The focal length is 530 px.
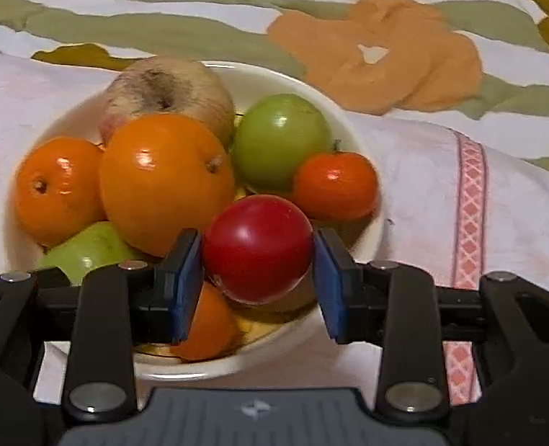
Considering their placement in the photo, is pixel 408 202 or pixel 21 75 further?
pixel 21 75

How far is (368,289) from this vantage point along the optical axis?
0.351 feet

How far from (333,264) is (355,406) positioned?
58mm

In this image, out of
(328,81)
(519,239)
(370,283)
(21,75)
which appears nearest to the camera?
(370,283)

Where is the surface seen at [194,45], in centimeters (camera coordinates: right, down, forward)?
(-10.3, -22.6, 65.8)

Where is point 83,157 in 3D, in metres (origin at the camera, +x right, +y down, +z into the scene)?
(-0.093, -0.030, 0.250)

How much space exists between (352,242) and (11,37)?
0.709 metres

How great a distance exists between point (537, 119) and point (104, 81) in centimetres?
46.6

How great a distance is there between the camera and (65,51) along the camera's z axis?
686 mm

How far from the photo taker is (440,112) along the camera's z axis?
59.8cm

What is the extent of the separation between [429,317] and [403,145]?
25.1 cm

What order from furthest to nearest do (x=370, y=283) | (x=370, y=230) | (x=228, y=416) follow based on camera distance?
(x=370, y=230) → (x=370, y=283) → (x=228, y=416)

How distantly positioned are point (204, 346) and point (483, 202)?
0.175 m

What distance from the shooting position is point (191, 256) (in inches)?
4.91

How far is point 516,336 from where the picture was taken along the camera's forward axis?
75 millimetres

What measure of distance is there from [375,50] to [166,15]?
0.951 ft

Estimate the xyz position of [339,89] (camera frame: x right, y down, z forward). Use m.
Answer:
(0.077, -0.154, 0.612)

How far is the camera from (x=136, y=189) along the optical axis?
0.210 meters

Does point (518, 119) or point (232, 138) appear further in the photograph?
point (518, 119)

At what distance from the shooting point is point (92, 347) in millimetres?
74

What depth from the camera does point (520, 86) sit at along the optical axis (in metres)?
0.595

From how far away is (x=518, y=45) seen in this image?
62.4cm
